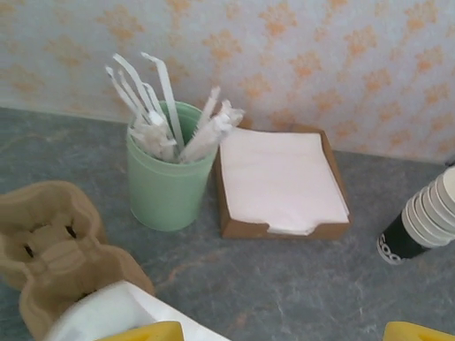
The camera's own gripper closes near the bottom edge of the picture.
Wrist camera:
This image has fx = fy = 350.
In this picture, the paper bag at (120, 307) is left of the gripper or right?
Left
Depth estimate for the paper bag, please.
20.8 cm
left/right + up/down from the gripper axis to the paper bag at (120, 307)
Left: 9.8 cm, down: 7.2 cm
